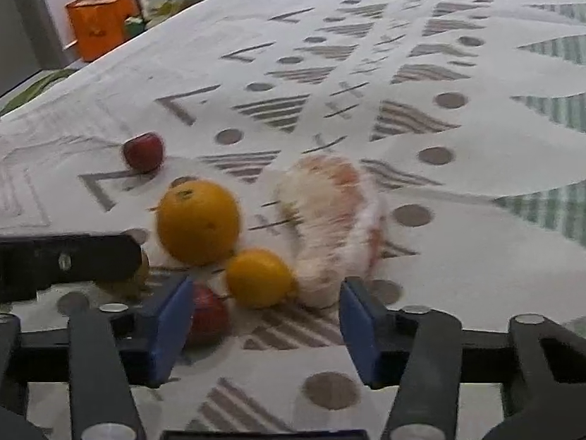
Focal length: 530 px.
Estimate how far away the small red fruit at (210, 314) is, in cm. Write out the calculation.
Real size ≈ 2.3 cm
Opposite edges: (205, 348), (214, 291)
Apparent size = √((214 − 205)² + (348 − 291)²) = 58 px
Distance from the camera = focal length × real size ÷ apparent size = 530 × 2.3 ÷ 58 = 21.0 cm
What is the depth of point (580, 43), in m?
0.33
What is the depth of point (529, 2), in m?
0.40
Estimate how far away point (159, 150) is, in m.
0.30
